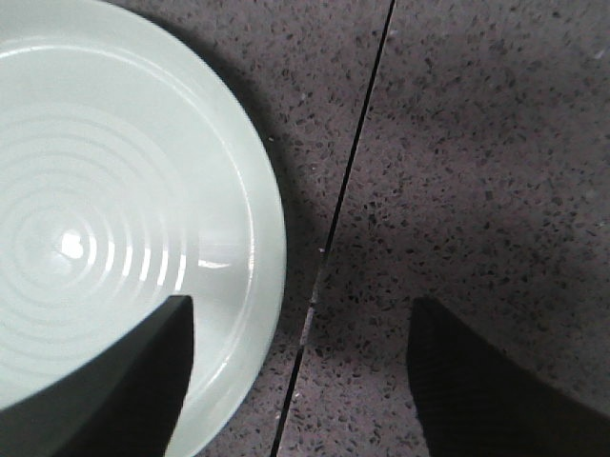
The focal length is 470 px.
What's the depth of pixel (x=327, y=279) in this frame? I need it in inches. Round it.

Pixel (x=327, y=279) sits about 7 in away.

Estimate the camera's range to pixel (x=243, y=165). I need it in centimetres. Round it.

Depth: 17 cm.

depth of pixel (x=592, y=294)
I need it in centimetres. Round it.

Pixel (x=592, y=294) sits about 18 cm away.

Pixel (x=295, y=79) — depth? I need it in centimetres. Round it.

About 18 cm from the camera.

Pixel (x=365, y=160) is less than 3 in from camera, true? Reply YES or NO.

NO

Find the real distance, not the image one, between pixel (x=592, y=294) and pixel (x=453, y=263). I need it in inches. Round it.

Around 2 in, point to point.

